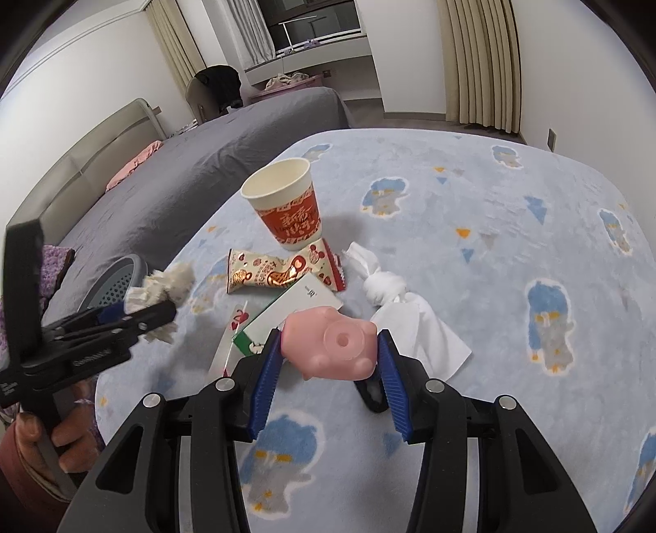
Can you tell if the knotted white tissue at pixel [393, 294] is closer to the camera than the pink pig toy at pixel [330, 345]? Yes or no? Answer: No.
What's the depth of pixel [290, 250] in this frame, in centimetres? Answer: 26.9 centimetres.
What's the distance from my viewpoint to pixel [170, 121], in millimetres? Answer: 1991 millimetres.
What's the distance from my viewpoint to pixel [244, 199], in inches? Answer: 15.0 inches.
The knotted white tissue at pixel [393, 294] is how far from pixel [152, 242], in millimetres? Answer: 592 millimetres.
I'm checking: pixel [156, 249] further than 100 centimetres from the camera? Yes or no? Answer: No.
